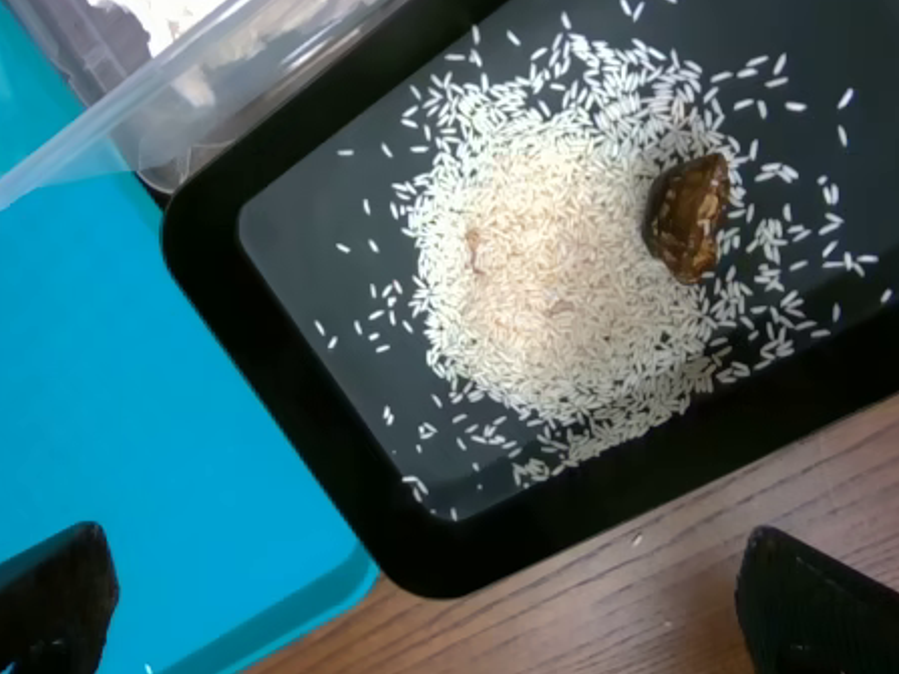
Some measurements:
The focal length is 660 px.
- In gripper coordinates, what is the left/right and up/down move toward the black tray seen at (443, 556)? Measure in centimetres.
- To line the gripper up with the black tray seen at (443, 556) in its own frame, it should move 0.8 cm to the right and 13.4 cm down.
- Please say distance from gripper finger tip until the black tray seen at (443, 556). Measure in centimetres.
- The fingertips are 19.2 cm from the black tray seen at (443, 556).
